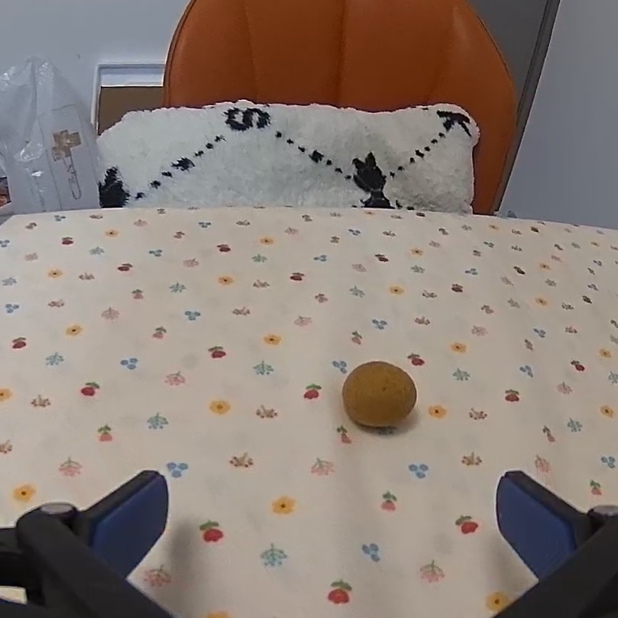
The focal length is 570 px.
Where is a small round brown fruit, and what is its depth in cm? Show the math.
Position in the image: (379, 393)
Edge pixels: (345, 381), (412, 412)
Size in pixels = sqrt((412 - 345)**2 + (412 - 381)**2) = 74 px
Physical size ~ 2.8 cm
Distance from the camera = focal length * physical size / size in pixels = 570 * 2.8 / 74 = 21.6 cm
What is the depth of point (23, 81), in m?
1.166
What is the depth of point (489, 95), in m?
0.709
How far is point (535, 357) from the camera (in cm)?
27.0
